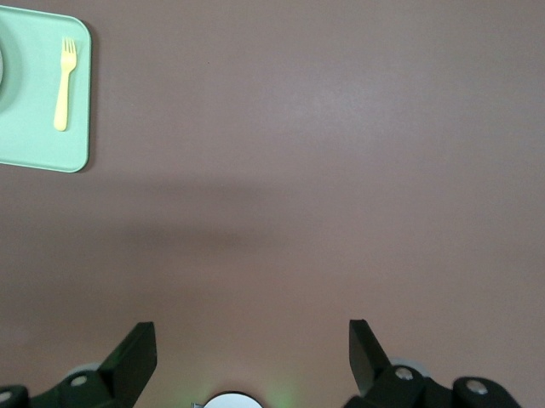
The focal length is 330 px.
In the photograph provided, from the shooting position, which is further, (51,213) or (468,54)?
(51,213)

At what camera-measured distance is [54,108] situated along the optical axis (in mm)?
585

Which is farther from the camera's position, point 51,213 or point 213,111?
point 51,213

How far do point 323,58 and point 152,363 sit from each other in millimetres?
542

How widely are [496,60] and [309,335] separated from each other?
0.61 meters

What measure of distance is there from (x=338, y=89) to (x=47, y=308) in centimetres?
72.0

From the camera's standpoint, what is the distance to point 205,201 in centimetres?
61.8

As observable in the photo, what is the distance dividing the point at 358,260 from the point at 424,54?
1.258 feet

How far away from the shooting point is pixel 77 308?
672mm

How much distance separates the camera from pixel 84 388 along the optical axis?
0.326 feet

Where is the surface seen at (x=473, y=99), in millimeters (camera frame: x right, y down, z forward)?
(347, -184, 568)

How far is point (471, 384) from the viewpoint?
3.78 inches

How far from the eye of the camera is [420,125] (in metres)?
0.58

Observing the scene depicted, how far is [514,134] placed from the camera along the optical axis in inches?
22.79

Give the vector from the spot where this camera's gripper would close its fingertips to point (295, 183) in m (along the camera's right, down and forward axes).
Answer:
(0.050, -0.100, 0.443)

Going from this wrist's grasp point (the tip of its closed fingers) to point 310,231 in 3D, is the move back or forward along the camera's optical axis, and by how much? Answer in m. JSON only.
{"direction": "forward", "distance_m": 0.462}

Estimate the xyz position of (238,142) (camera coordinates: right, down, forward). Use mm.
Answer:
(-66, -113, 594)

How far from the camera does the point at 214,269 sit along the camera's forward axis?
2.121 ft

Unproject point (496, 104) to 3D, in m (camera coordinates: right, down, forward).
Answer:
(0.388, -0.175, 0.569)

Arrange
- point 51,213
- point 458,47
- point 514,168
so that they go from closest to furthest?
point 458,47
point 514,168
point 51,213

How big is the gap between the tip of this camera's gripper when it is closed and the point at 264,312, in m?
0.52

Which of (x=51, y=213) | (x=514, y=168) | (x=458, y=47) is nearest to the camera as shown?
(x=458, y=47)

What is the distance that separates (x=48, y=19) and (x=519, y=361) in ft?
3.61

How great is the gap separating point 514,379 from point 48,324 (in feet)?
3.21

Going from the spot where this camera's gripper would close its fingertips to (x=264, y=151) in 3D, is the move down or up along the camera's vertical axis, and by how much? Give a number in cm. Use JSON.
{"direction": "up", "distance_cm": 15.7}

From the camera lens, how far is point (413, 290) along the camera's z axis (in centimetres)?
64.6
